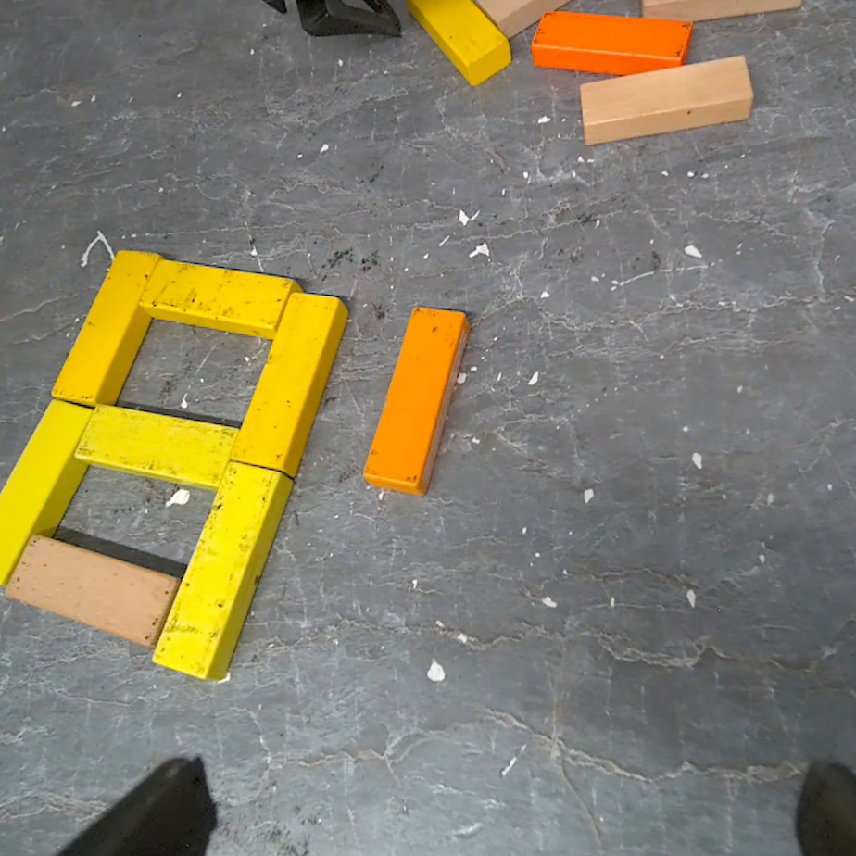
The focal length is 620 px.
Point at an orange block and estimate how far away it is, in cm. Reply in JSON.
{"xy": [578, 43], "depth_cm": 36.6}
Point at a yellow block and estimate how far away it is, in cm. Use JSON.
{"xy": [214, 598], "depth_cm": 27.9}
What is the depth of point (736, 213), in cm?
32.1
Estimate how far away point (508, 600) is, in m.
0.270
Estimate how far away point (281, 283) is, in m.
0.339
